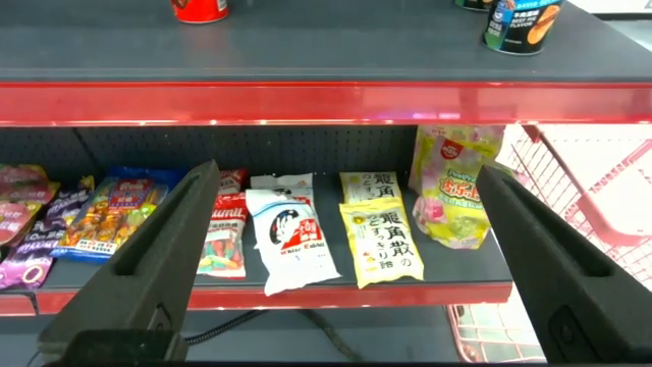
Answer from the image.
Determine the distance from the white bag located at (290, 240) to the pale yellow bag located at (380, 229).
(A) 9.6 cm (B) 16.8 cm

(B) 16.8 cm

